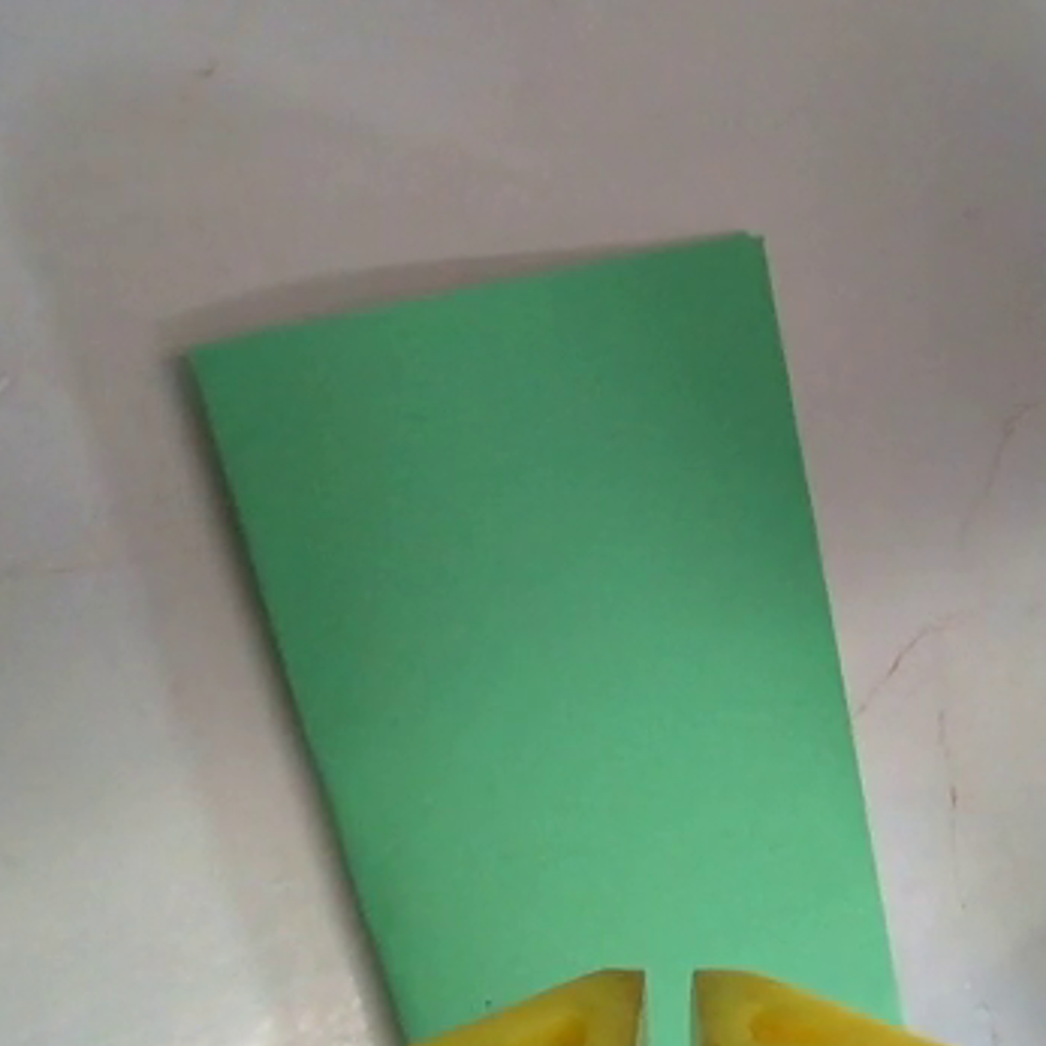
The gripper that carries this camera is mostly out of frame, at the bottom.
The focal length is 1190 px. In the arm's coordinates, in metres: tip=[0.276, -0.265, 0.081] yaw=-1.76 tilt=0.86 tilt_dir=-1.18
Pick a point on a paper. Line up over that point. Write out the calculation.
Paper: pixel (544, 595)
Spot straight below the gripper: (287, 880)
Offset right in the picture ≈ 0.038 m
Offset up in the picture ≈ 0.034 m
Picture right, in the arm's axes = (cos(yaw), sin(yaw)) = (cos(-1.76), sin(-1.76)) = (-0.188, -0.982)
Picture up, in the arm's axes = (-sin(yaw), cos(yaw)) = (0.982, -0.188)
Move = offset right × picture right + offset up × picture up = 0.038 × (-0.188, -0.982) + 0.034 × (0.982, -0.188) = (0.026, -0.044) m
Goal = tip + move = (0.276, -0.265) + (0.026, -0.044) = (0.302, -0.309) m
Length of the move = √(0.026² + (-0.044)²) = 0.051 m
Already lined up (within 0.02 m)? 0.051 ≥ 0.02, so no
